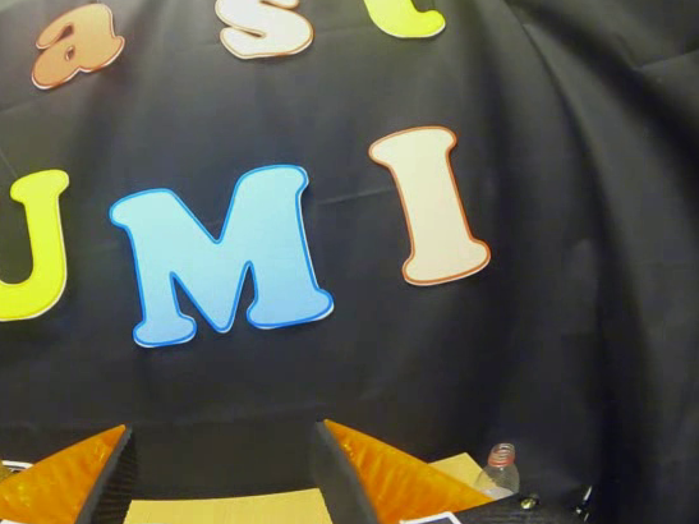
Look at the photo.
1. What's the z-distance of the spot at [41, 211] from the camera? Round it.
The camera is 23 inches from the spot at [41, 211].
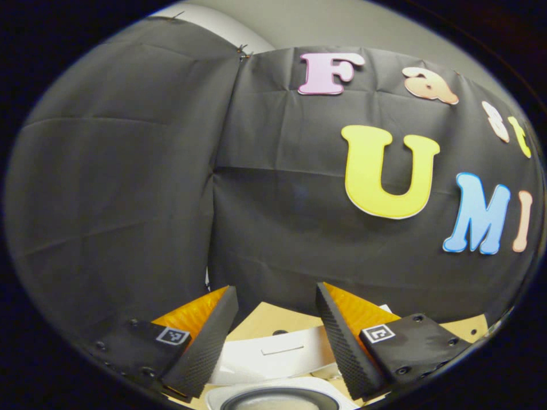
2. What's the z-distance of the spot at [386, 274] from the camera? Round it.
The camera is 21 inches from the spot at [386, 274].
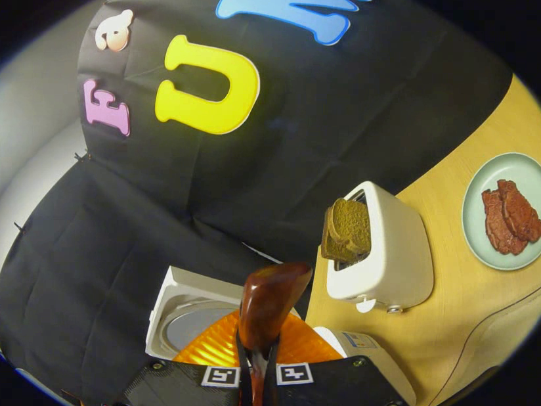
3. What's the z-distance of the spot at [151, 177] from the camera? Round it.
The camera is 28 inches from the spot at [151, 177].
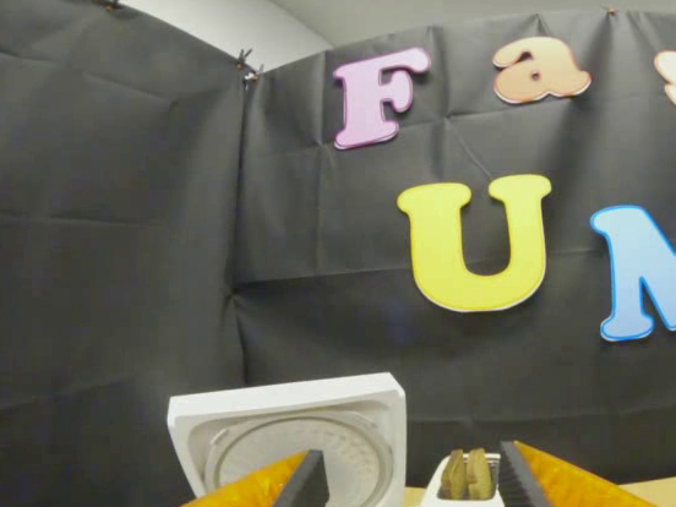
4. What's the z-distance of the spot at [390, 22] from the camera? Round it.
The camera is 103 inches from the spot at [390, 22].
